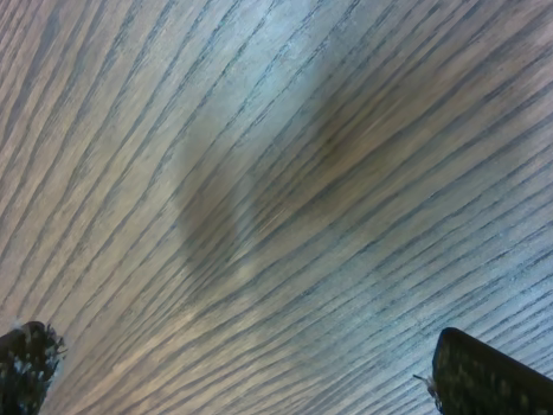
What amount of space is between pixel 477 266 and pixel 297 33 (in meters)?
0.107

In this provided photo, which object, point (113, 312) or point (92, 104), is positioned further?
point (113, 312)

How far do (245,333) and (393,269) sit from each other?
0.237ft

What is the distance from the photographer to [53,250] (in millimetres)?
181

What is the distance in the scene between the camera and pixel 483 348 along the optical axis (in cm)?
8.3

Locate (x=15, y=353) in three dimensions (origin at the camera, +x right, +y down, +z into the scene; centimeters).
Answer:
(-5.3, 3.0, 7.4)

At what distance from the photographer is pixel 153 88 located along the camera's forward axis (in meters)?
0.147

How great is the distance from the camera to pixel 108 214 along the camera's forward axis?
6.64 inches

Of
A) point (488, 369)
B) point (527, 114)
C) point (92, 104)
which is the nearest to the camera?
point (488, 369)

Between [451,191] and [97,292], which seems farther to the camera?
[97,292]

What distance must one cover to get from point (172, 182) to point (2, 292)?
124mm

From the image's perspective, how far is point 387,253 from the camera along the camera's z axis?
0.500 feet

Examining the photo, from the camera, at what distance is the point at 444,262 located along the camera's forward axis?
0.150m

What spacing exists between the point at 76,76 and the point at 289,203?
3.98 inches

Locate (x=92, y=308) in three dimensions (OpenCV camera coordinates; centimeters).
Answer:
(-9.3, 5.1, 18.8)

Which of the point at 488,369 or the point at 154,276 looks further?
the point at 154,276

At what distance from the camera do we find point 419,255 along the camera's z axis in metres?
0.150

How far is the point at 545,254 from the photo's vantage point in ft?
0.467

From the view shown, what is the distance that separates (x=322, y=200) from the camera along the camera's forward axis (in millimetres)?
150

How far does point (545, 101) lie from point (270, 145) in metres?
0.090

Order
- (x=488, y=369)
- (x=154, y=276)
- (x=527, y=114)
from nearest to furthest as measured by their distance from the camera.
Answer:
1. (x=488, y=369)
2. (x=527, y=114)
3. (x=154, y=276)

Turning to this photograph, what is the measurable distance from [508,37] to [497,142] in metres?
0.033

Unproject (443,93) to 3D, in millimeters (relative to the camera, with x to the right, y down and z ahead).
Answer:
(55, -38, 131)
